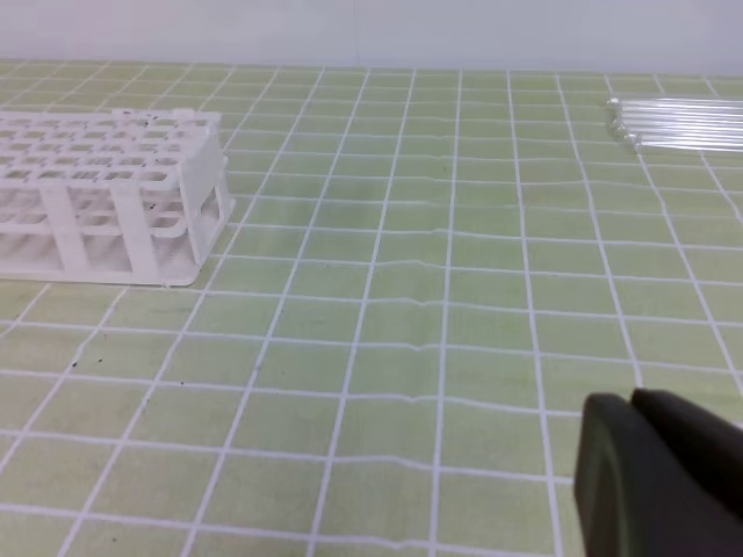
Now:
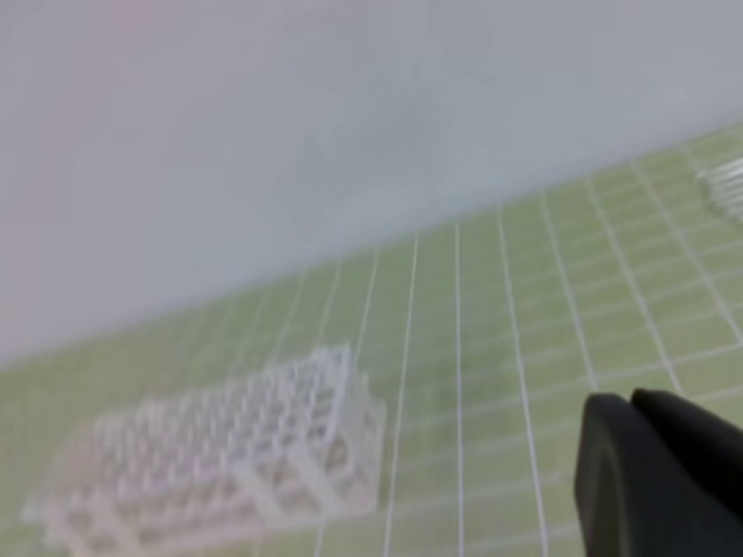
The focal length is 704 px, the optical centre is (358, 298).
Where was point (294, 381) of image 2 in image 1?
[144, 129]
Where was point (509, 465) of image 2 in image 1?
[342, 282]
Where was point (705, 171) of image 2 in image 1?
[618, 99]
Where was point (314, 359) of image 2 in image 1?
[175, 116]
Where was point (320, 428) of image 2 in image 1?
[159, 174]
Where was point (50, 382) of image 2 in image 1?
out of view
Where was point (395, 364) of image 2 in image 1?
[259, 170]
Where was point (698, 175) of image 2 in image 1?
[610, 101]
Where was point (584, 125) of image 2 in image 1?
[525, 19]
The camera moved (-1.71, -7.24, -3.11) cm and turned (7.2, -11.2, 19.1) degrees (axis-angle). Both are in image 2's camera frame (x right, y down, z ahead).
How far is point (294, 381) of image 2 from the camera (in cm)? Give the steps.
Same point in image 1: (144, 129)
Lens distortion: small
Without the rotation = (144, 129) rotated by (-7.2, 11.2, -19.1) degrees = (261, 276)
Disparity in y = 276 - 381 = -105 px
Pixels from centre = 276 - 298 = -22 px
Depth = (focal length × move down - pixels from centre × move ahead) / disparity = (704 × (-7.24) - (-22) × (-3.11)) / (-105) = (-5096.96 - 68.42) / (-105) = -5165.38 / (-105) = 49.2 cm
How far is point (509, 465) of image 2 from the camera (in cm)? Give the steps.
Same point in image 1: (342, 282)
Lens distortion: small
Without the rotation = (342, 282) rotated by (-7.2, 11.2, -19.1) degrees = (489, 353)
Disparity in y = 353 - 465 = -112 px
Pixels from centre = 353 - 298 = 55 px
Depth = (focal length × move down - pixels from centre × move ahead) / disparity = (704 × (-7.24) - 55 × (-3.11)) / (-112) = (-5096.96 - (-171.05)) / (-112) = -4925.91 / (-112) = 44.0 cm
